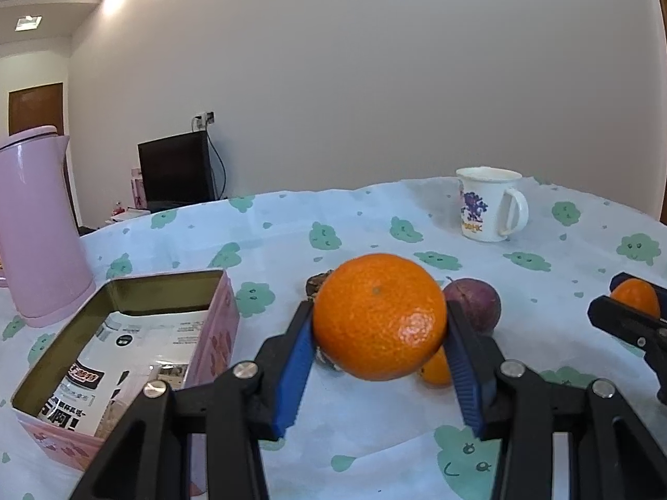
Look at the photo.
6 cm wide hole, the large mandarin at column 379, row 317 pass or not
Yes.
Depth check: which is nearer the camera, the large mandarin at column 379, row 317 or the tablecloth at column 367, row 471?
The large mandarin is in front.
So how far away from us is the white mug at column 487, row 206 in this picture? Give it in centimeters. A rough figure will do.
42 cm or so.
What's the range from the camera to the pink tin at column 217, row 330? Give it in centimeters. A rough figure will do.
The camera is 20 cm from the pink tin at column 217, row 330.
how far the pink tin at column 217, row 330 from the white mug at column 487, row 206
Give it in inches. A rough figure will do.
Approximately 14 in.
